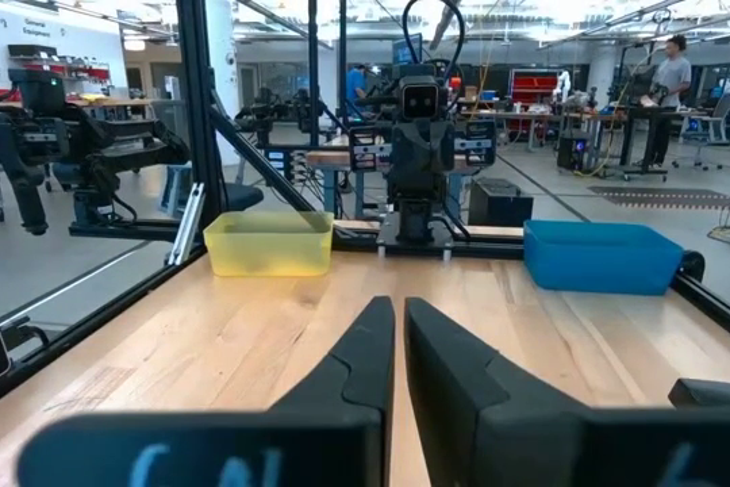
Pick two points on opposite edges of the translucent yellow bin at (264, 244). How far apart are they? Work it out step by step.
Actual size ≈ 17.8 cm
Edges: (206, 243), (330, 243)
Size in the image = 330 - 206 = 124 px
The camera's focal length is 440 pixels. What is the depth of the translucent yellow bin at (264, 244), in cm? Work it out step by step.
Depth = focal length * actual size / size in the image = 440 * 17.8 / 124 = 63.2 cm
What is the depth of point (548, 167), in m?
5.171
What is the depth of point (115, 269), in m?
2.784
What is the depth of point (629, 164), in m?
5.056
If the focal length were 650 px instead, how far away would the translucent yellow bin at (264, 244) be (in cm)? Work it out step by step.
Depth = focal length * actual size / size in the image = 650 * 17.8 / 124 = 93.3 cm
